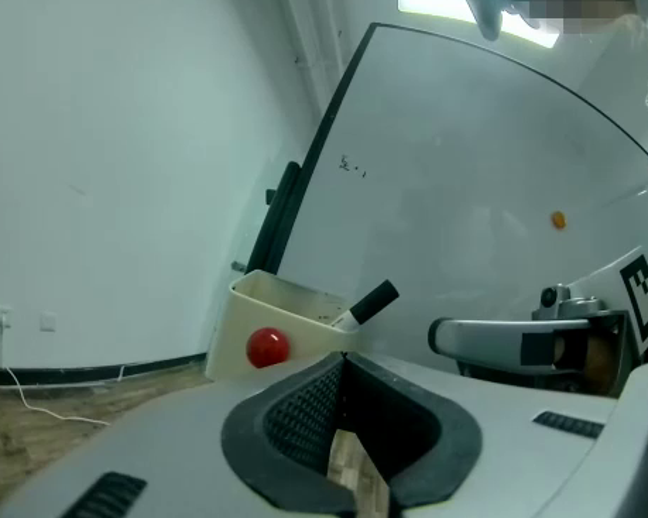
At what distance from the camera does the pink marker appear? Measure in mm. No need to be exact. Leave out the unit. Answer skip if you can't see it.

skip

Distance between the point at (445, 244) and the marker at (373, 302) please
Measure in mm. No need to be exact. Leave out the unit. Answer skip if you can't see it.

170

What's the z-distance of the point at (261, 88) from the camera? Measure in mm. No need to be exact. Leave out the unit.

1656

